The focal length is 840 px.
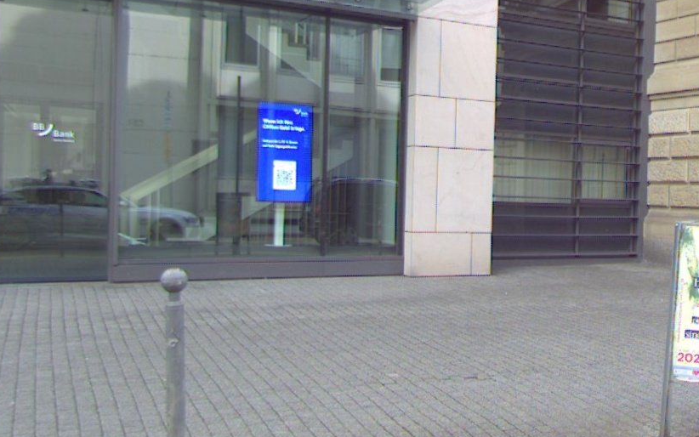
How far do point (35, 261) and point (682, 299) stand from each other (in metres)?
7.99

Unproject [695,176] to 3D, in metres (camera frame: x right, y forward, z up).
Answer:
(5.45, 12.51, 0.65)

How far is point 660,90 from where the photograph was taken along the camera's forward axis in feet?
43.1

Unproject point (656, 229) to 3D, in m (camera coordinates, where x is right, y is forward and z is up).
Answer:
(5.03, 13.15, -0.17)

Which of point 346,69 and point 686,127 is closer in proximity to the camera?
point 686,127

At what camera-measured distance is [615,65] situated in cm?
1348

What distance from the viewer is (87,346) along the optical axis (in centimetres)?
673

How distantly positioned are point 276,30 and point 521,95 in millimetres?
19326

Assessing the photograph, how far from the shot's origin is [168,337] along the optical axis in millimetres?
6993

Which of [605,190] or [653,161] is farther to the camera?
[605,190]

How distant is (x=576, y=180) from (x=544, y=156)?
698 mm

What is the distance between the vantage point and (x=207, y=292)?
9355 millimetres

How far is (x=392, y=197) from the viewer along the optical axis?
1171 centimetres

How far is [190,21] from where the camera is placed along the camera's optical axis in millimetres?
30289

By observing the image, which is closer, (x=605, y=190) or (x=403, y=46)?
(x=403, y=46)

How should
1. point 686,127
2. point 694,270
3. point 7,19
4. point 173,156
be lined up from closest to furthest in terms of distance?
point 694,270
point 686,127
point 7,19
point 173,156

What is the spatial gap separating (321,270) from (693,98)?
20.9 feet

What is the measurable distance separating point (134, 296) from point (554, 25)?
767 cm

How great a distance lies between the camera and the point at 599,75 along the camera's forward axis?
13.4 meters

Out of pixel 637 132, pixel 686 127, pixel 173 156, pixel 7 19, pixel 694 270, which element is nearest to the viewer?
pixel 694 270

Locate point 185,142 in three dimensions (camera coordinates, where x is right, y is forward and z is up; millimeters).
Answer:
(-5430, 30648, 2527)

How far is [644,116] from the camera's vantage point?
1343cm

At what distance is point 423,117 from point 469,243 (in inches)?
70.7
